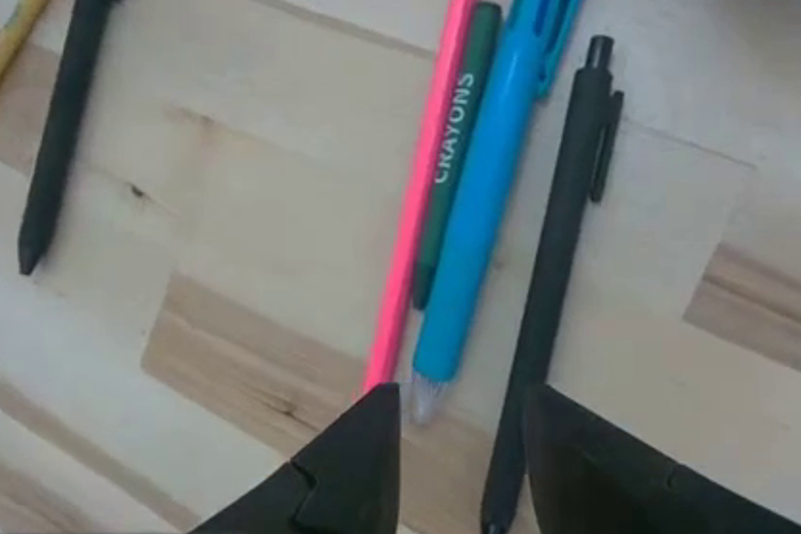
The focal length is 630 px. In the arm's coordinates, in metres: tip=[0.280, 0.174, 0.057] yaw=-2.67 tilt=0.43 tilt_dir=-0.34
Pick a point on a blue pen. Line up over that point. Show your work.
Blue pen: at (488, 181)
Going straight down, the gripper lands at: (514, 357)
Gap right in the picture: about -0.007 m
Gap up in the picture: about 0.047 m
Picture right, in the arm's axes = (cos(yaw), sin(yaw)) = (cos(-2.67), sin(-2.67)) = (-0.891, -0.454)
Picture up, in the arm's axes = (-sin(yaw), cos(yaw)) = (0.454, -0.891)
Move = gap right * picture right + gap up * picture up = -0.007 * (-0.891, -0.454) + 0.047 * (0.454, -0.891) = (0.028, -0.039) m
Goal = tip + move = (0.280, 0.174) + (0.028, -0.039) = (0.308, 0.135) m
Length of the move = sqrt(0.028^2 + (-0.039)^2) = 0.048 m
Already lined up (within 0.02 m)? 0.048 >= 0.02, so no
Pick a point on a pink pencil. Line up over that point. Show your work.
Pink pencil: at (421, 181)
Going straight down, the gripper lands at: (514, 357)
Gap right in the picture: about -0.028 m
Gap up in the picture: about 0.049 m
Picture right, in the arm's axes = (cos(yaw), sin(yaw)) = (cos(-2.67), sin(-2.67)) = (-0.891, -0.454)
Picture up, in the arm's axes = (-sin(yaw), cos(yaw)) = (0.454, -0.891)
Move = gap right * picture right + gap up * picture up = -0.028 * (-0.891, -0.454) + 0.049 * (0.454, -0.891) = (0.047, -0.031) m
Goal = tip + move = (0.280, 0.174) + (0.047, -0.031) = (0.327, 0.143) m
Length of the move = sqrt(0.047^2 + (-0.031)^2) = 0.056 m
Already lined up (within 0.02 m)? 0.056 >= 0.02, so no
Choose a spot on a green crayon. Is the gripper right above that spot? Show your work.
Green crayon: at (456, 145)
Going straight down, the gripper lands at: (514, 357)
Gap right in the picture: about -0.017 m
Gap up in the picture: about 0.059 m
Picture right, in the arm's axes = (cos(yaw), sin(yaw)) = (cos(-2.67), sin(-2.67)) = (-0.891, -0.454)
Picture up, in the arm's axes = (-sin(yaw), cos(yaw)) = (0.454, -0.891)
Move = gap right * picture right + gap up * picture up = -0.017 * (-0.891, -0.454) + 0.059 * (0.454, -0.891) = (0.042, -0.045) m
Goal = tip + move = (0.280, 0.174) + (0.042, -0.045) = (0.322, 0.129) m
Length of the move = sqrt(0.042^2 + (-0.045)^2) = 0.062 m
Lined up (within 0.02 m)? 0.062 >= 0.02, so no
